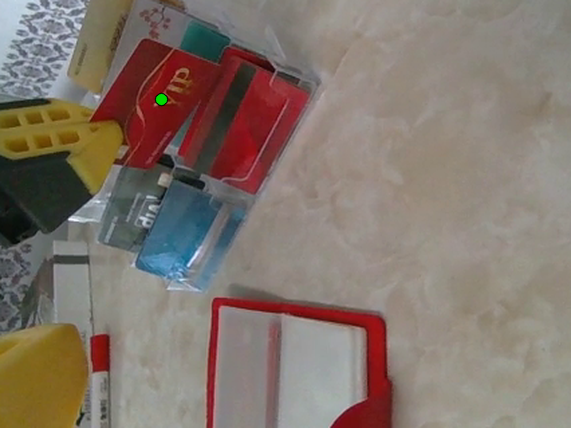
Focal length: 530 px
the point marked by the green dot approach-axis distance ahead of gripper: 21.4 centimetres
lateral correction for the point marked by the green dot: Left
